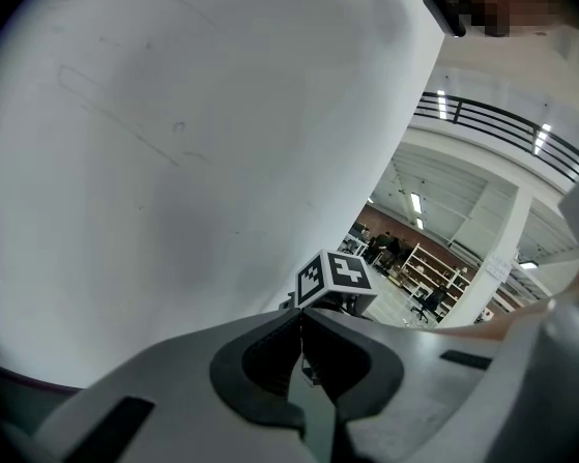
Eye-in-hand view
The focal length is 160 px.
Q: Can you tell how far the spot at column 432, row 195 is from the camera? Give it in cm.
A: 277 cm
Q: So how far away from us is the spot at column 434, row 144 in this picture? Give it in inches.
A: 54 in
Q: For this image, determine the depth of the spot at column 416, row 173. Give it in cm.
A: 248 cm
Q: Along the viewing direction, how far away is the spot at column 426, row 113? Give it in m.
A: 1.59 m
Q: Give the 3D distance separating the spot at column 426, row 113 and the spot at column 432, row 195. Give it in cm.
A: 196 cm
